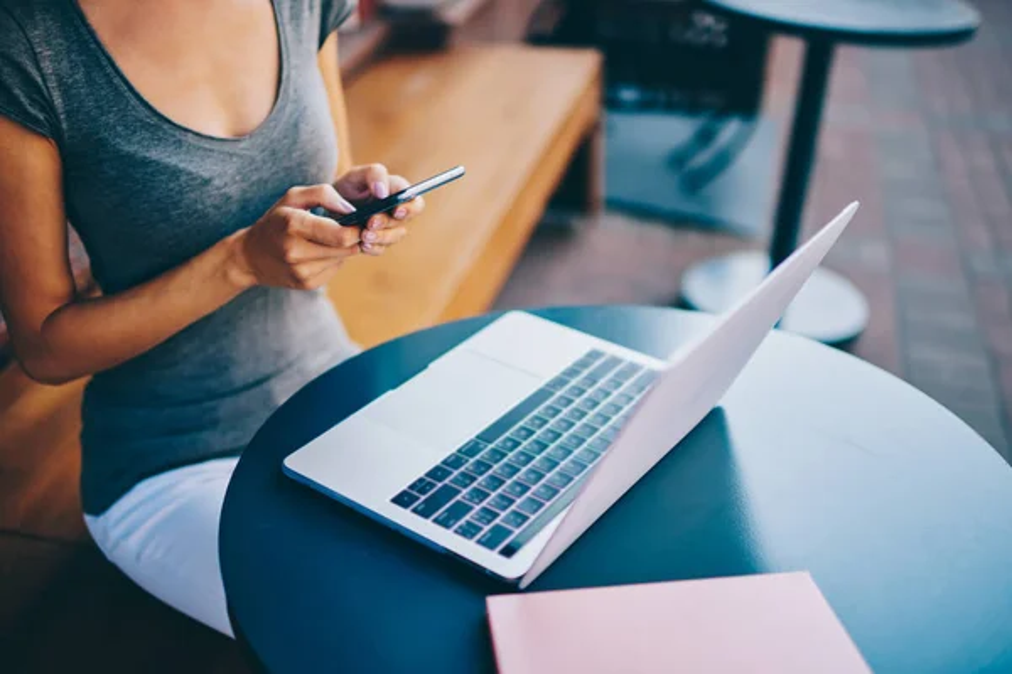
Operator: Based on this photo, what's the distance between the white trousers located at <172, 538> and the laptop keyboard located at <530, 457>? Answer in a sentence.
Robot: From the white trousers located at <172, 538> to the laptop keyboard located at <530, 457> it is 33.4 cm.
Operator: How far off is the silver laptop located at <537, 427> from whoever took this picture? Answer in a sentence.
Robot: Seen from the camera, the silver laptop located at <537, 427> lies at a depth of 113.2 cm.
